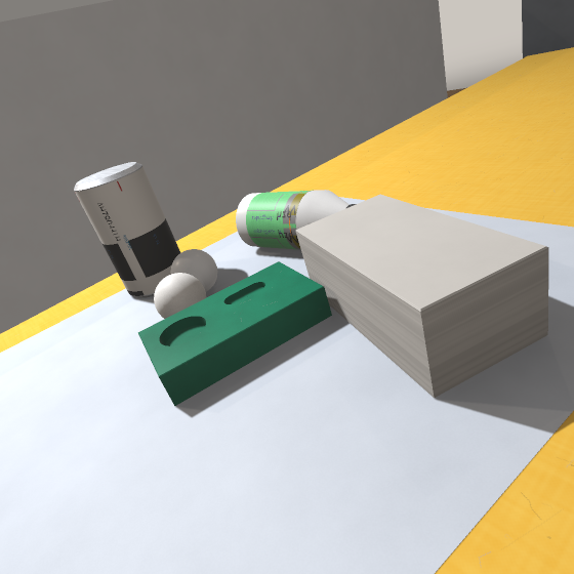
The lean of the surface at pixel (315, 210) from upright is 39 deg.
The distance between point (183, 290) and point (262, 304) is 0.076 m.
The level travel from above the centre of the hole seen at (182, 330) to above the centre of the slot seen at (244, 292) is 0.054 m.
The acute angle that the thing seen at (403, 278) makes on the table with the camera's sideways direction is 68 deg.
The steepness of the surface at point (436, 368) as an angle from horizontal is 90 deg.
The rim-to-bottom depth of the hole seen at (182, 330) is 0.008 m.
